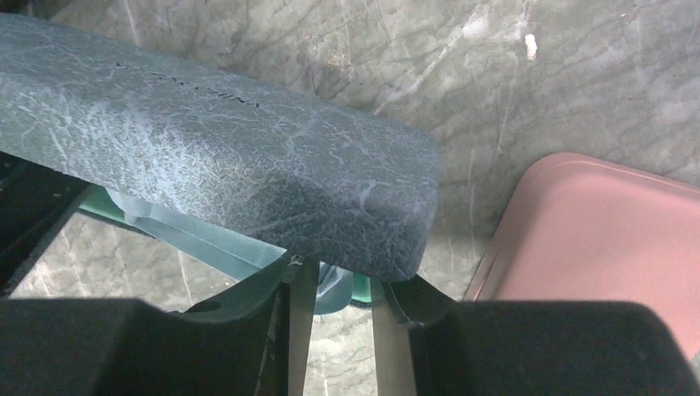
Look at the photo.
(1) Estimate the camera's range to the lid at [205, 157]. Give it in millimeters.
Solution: Estimated at 66 millimeters.
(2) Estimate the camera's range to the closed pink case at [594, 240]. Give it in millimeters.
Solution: Estimated at 111 millimeters.
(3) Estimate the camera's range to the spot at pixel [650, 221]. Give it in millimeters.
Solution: Estimated at 106 millimeters.
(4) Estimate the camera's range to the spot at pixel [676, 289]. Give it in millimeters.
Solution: Estimated at 111 millimeters.
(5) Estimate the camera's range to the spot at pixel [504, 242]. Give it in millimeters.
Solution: Estimated at 131 millimeters.
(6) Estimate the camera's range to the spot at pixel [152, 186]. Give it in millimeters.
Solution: Estimated at 69 millimeters.
